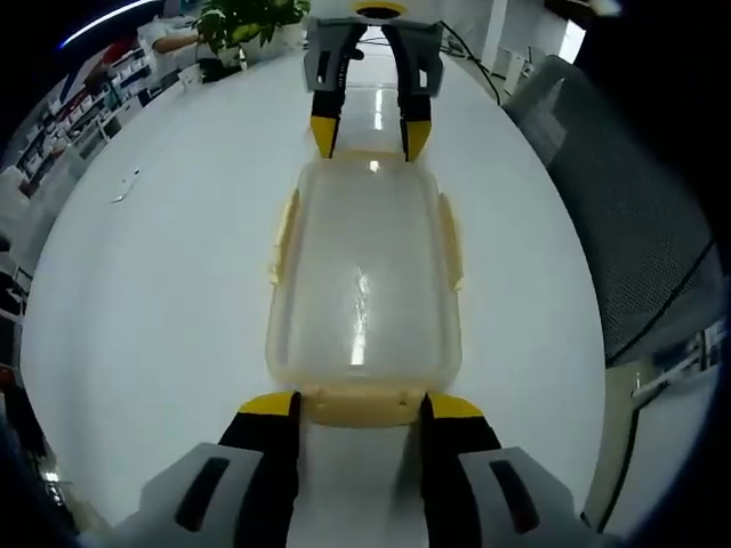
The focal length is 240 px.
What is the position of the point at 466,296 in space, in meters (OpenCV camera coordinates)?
(0.068, 0.010, 0.148)

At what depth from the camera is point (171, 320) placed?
0.138m

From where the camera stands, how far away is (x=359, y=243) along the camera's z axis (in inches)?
6.20

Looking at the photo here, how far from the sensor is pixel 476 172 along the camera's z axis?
200 millimetres

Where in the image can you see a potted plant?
(246, 21)

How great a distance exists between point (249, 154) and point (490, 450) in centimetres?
29.4

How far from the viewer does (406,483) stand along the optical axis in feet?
0.329

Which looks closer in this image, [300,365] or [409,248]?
[300,365]

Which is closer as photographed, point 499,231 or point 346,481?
point 346,481

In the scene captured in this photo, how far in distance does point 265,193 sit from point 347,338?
0.458 ft

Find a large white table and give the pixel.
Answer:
[149,285]

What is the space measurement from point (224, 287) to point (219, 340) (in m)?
0.038

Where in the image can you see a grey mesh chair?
(640,217)

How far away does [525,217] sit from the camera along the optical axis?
17.9cm

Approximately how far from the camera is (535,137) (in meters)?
0.274

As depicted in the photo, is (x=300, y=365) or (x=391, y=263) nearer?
(x=300, y=365)

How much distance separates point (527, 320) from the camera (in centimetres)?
14.0

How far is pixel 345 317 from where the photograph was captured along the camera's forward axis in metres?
0.136

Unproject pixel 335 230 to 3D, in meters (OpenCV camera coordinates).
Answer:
(-0.018, -0.035, 0.162)

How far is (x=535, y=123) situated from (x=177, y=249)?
52.0 cm
